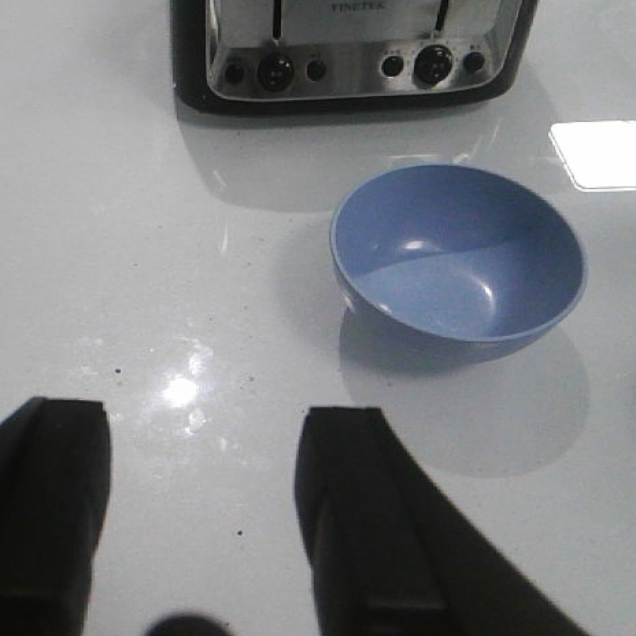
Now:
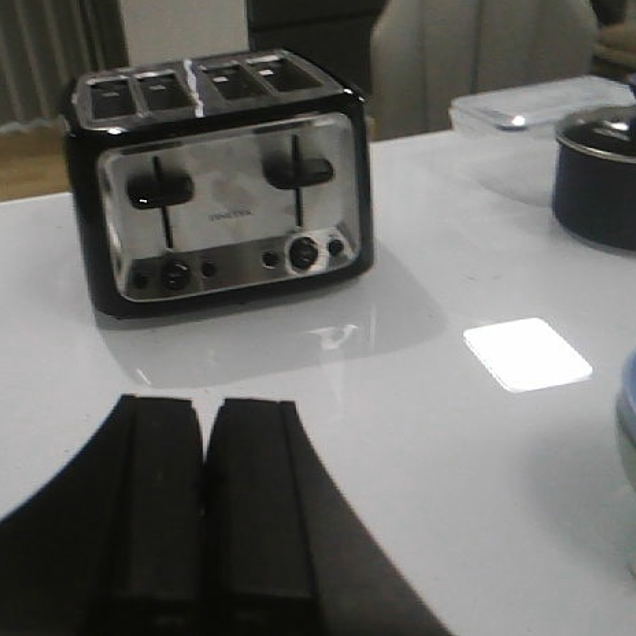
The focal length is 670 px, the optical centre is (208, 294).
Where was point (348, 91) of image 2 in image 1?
out of view
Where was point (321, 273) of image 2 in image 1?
[448, 91]
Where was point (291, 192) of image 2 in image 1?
out of view
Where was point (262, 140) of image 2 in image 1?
out of view
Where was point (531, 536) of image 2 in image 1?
[619, 449]
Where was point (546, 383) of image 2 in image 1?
out of view
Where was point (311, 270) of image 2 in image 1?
[438, 87]
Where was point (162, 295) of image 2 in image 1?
[257, 95]
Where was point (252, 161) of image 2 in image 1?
out of view
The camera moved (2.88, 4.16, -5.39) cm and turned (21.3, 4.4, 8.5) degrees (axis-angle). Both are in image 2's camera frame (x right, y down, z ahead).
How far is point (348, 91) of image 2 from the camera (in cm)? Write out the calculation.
Same point in image 1: out of view, so can't triangulate
Estimated depth ≈ 55.9 cm
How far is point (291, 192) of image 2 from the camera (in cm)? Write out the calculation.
Same point in image 1: out of view, so can't triangulate
Estimated depth ≈ 57.0 cm
